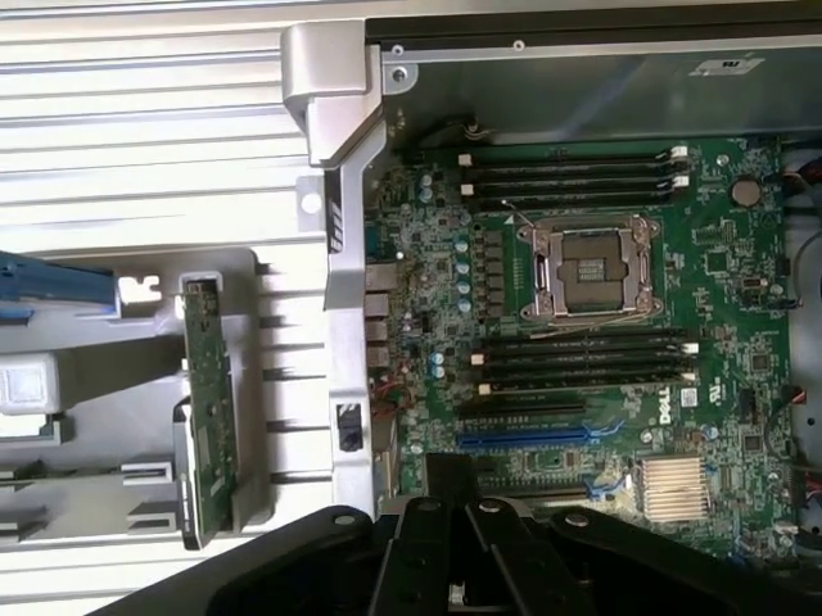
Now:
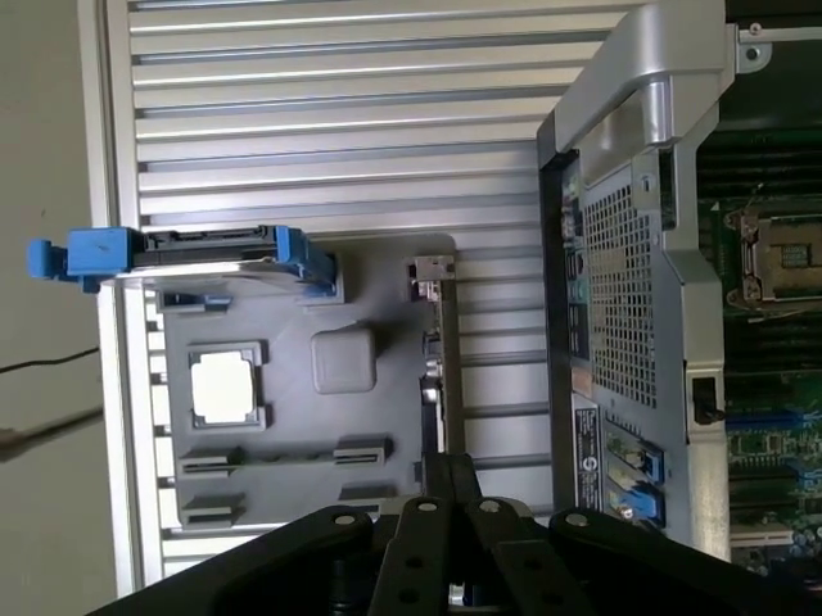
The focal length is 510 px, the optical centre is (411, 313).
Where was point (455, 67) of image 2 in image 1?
[257, 81]
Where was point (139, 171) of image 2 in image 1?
out of view
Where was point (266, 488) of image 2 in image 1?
[69, 501]
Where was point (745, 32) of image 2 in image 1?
[388, 54]
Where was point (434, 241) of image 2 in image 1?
[231, 257]
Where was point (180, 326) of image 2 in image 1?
out of view
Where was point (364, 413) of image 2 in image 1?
[165, 427]
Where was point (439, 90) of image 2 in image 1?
[242, 104]
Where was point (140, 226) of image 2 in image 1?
out of view
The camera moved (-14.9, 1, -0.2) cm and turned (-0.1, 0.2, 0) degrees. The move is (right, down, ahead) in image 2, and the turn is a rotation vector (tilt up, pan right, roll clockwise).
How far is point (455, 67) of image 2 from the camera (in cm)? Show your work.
Match in image 1: (257, 81)
Lens distortion: small
Corrected for the turn = (257, 81) rotated by (0.1, -0.2, 0) degrees = (255, 80)
Shift in x = 255 - 455 = -200 px
Pixels from centre = 255 - 411 = -156 px
Depth = (focal length × move right - pixels from centre × move ahead) / shift = (510 × (-14.9) - (-156) × (-0.2)) / (-200) = (-7599 - 31.2) / (-200) = -7630.2 / (-200) = 38.2 cm
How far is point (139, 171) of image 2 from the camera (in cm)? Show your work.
Match in image 1: out of view, so can't triangulate
Depth ≈ 37.9 cm
